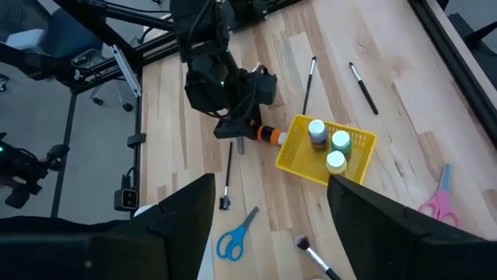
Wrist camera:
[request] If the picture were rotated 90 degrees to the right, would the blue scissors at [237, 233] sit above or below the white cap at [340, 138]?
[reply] above
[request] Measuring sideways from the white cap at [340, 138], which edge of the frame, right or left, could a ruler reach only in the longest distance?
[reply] left
